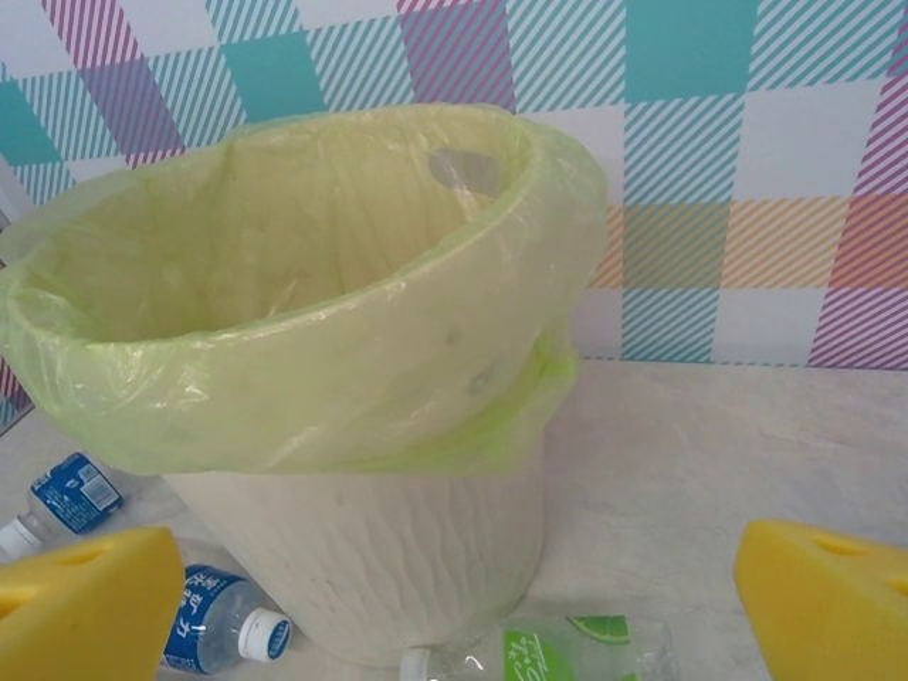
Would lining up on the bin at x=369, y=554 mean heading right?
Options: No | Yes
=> No
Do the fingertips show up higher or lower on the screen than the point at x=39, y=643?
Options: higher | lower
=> higher
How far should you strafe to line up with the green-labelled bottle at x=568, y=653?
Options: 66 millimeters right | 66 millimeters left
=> 66 millimeters right
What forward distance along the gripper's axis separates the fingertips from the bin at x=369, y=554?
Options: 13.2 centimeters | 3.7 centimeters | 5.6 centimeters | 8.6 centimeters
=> 13.2 centimeters
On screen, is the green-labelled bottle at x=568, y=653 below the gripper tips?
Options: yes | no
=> yes
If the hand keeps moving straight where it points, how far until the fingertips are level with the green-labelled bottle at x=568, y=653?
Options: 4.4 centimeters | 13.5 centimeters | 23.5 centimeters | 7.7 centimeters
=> 13.5 centimeters
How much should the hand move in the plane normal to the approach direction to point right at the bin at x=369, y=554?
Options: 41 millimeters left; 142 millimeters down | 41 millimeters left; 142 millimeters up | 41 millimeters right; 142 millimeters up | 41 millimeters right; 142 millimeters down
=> 41 millimeters left; 142 millimeters down
